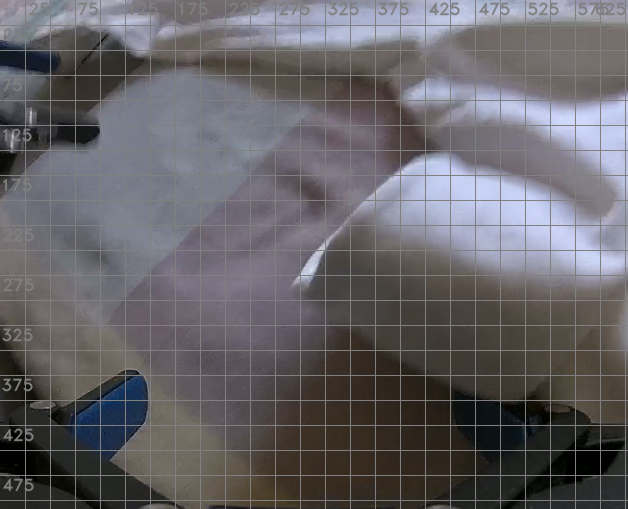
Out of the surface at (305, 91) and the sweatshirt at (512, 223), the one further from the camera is the surface at (305, 91).
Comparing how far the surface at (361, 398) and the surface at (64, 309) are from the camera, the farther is the surface at (64, 309).
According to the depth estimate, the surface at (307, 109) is 0.252 m from the camera.
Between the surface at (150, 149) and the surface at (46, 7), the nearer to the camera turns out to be the surface at (150, 149).
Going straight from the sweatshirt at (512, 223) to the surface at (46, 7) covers 0.695 m.
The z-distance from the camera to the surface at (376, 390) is 0.162 m.
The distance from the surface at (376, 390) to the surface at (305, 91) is 0.174 m.
